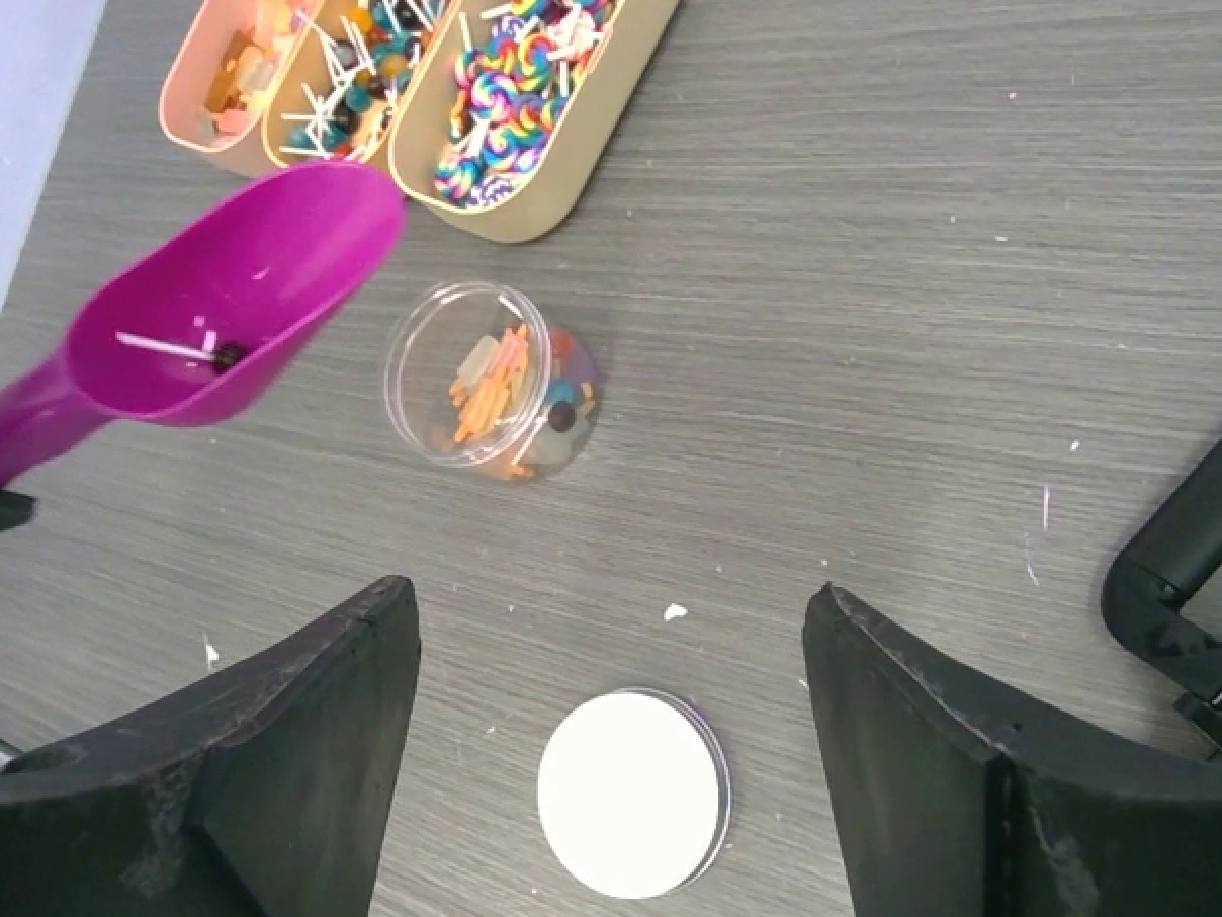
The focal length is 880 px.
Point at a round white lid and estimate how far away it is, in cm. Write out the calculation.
Pixel: (634, 804)
Opposite edges: (634, 691), (634, 897)
Size in pixels = 897 - 691 = 206 px
Actual size: about 8.1 cm
Distance from the camera = focal length * actual size / size in pixels = 880 * 8.1 / 206 = 34.6 cm
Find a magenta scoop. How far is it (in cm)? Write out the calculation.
Pixel: (193, 328)
Opposite edges: (113, 278), (214, 422)
Size in pixels = sqrt((214 - 113)^2 + (422 - 278)^2) = 176 px
Actual size: about 6.1 cm
Distance from the camera = focal length * actual size / size in pixels = 880 * 6.1 / 176 = 30.5 cm
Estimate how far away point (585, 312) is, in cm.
42.9
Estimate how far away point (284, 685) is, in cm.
9.5
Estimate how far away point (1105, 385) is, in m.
0.325
